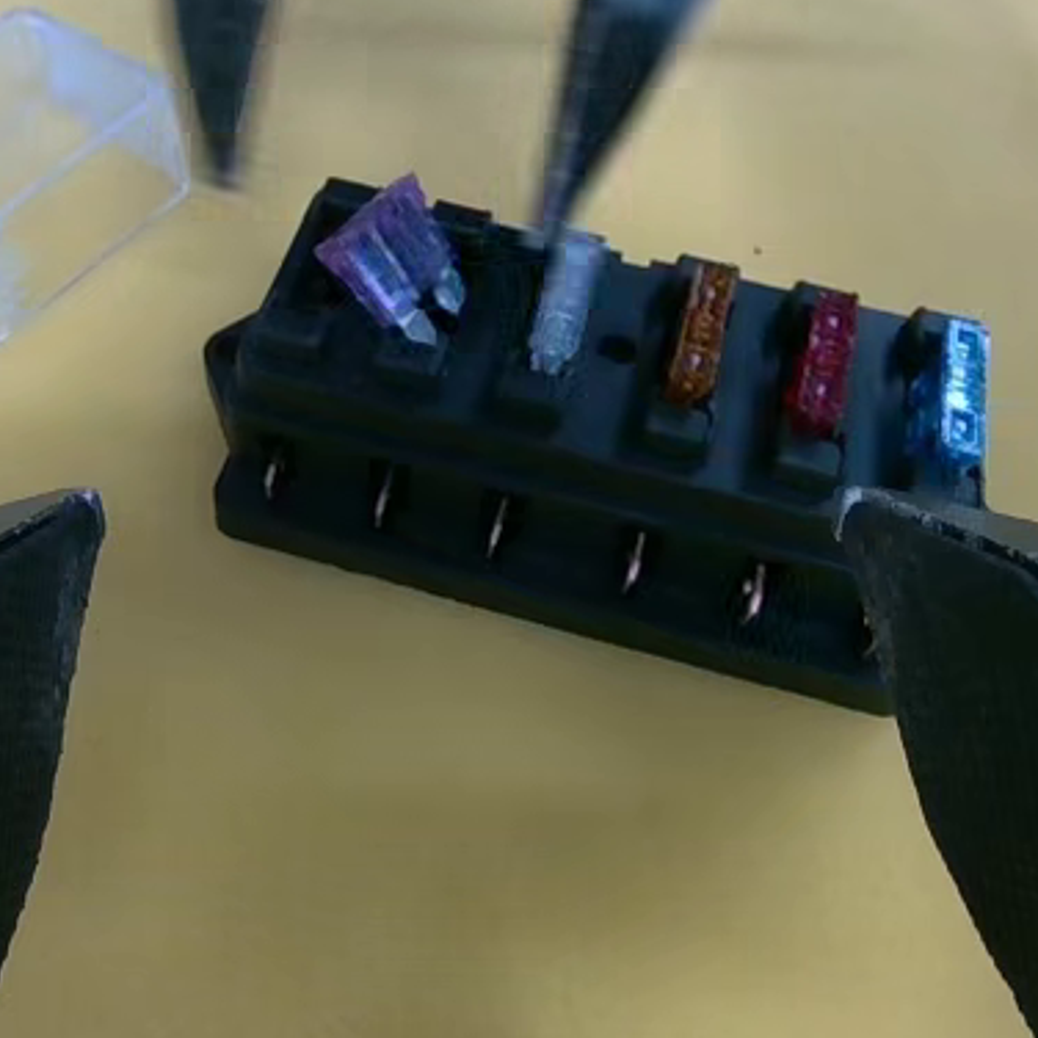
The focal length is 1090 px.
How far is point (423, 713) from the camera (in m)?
0.14
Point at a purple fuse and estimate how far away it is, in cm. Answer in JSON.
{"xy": [357, 255], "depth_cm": 13.2}
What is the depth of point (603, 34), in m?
0.13
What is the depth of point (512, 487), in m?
0.13
